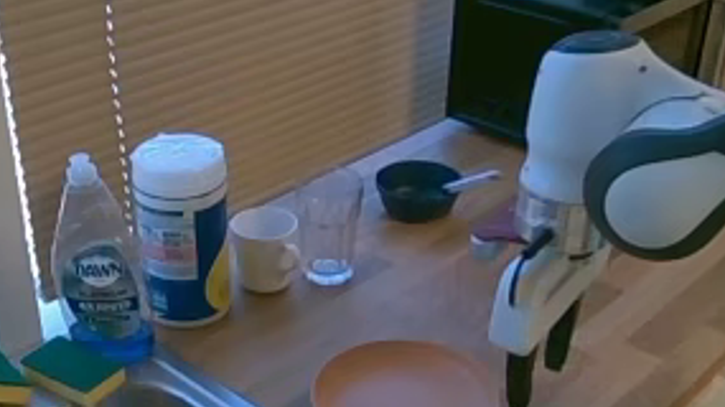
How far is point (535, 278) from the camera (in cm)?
84.5
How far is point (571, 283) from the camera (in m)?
0.920
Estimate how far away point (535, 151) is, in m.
0.852
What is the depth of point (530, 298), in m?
0.845
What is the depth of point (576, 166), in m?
0.834
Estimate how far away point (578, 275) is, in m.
0.933
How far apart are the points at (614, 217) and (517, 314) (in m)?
0.143
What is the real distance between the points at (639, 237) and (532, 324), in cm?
15.1
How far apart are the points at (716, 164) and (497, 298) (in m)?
0.222
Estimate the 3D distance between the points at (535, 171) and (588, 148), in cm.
5.3
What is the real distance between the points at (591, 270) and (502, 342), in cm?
15.1
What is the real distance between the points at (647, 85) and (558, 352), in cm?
31.3
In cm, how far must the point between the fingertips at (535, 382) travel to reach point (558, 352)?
4.3
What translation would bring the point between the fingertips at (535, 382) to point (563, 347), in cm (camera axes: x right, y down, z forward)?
3.1, -3.4, 1.1
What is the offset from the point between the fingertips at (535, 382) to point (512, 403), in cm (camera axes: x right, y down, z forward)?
-3.1, 1.5, -3.4
